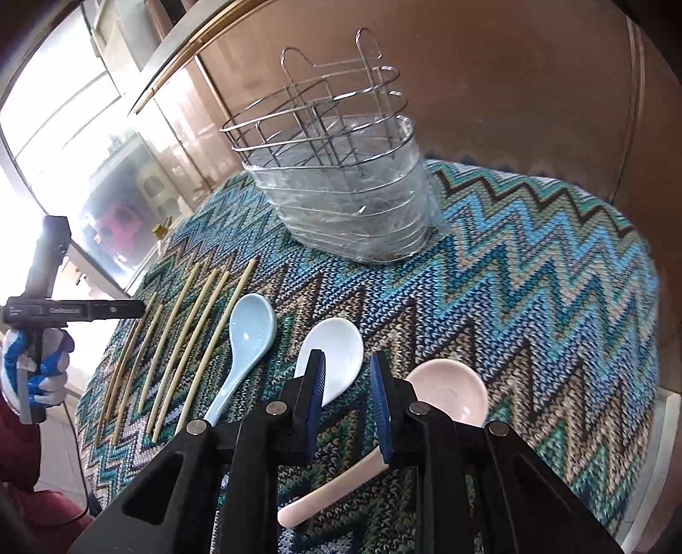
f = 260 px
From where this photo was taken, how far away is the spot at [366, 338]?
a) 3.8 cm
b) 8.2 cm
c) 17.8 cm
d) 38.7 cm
c)
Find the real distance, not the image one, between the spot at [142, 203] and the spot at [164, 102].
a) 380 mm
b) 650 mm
b)
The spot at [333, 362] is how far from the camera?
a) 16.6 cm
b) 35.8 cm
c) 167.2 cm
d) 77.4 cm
a)
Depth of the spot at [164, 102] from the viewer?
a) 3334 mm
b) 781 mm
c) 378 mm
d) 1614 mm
c)
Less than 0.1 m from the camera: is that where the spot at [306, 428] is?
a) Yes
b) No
a)
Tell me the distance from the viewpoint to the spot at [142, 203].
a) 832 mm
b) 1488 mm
a)
